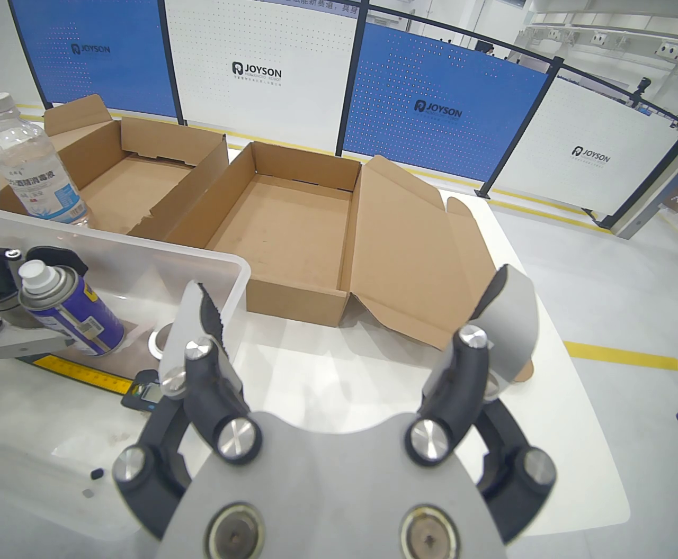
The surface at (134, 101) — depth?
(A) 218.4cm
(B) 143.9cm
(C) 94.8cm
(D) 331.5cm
A
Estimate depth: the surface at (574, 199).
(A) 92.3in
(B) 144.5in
A
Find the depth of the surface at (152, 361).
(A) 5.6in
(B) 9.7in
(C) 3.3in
B
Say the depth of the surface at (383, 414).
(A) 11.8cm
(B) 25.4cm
B
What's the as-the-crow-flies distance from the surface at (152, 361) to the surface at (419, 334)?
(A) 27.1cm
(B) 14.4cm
A
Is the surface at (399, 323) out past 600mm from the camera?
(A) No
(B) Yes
A
